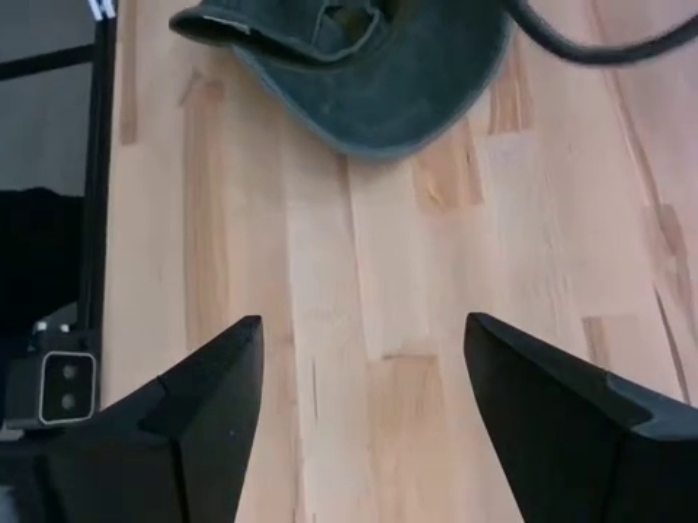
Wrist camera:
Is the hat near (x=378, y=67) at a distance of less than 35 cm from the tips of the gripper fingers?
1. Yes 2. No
1

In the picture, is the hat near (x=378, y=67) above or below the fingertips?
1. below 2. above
2

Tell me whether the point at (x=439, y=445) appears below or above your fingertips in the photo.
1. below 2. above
1

